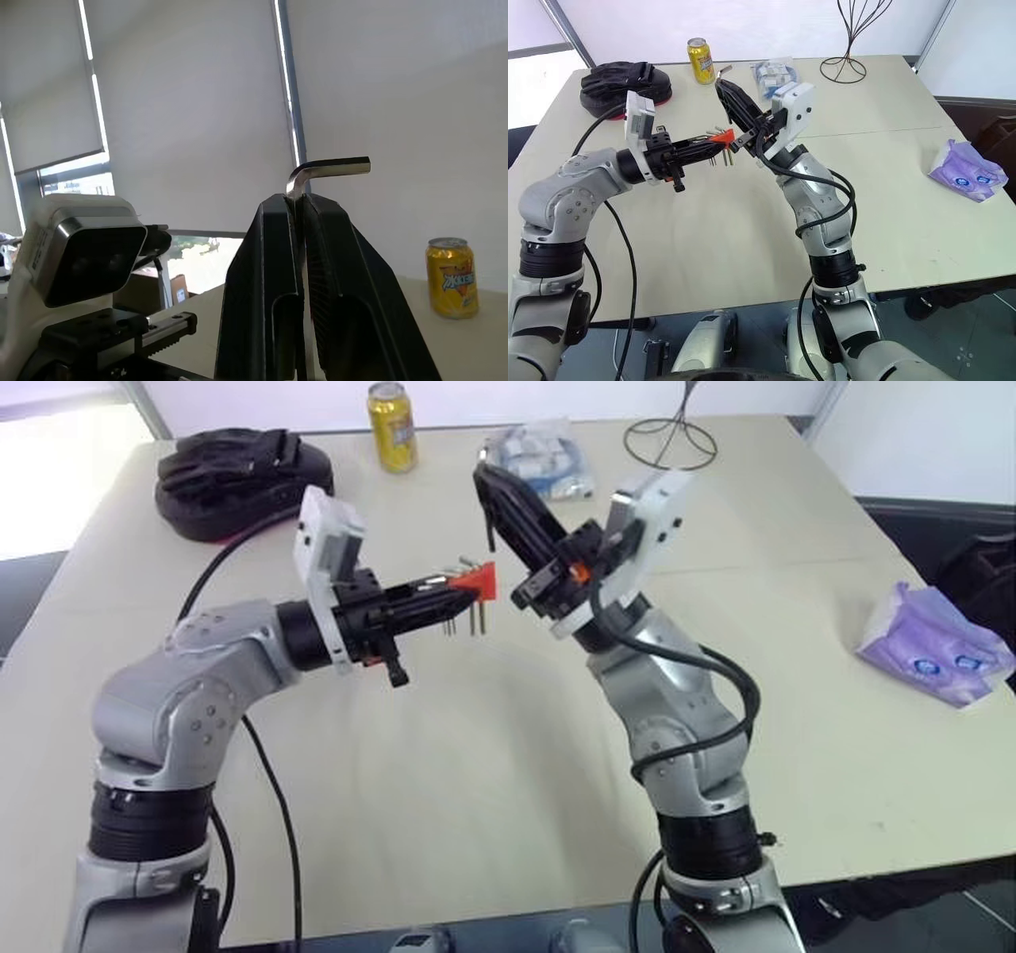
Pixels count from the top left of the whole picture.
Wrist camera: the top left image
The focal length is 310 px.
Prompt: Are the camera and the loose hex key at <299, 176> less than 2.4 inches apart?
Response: no

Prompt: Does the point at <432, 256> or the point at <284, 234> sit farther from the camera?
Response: the point at <432, 256>

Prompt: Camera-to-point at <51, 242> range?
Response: 5.1 inches

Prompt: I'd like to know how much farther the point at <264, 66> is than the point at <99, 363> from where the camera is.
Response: 29.4 inches

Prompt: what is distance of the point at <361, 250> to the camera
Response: 2.7 inches

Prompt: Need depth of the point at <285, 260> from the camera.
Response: 2.5 inches

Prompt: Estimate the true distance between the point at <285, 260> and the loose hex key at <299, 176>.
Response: 1.5 inches

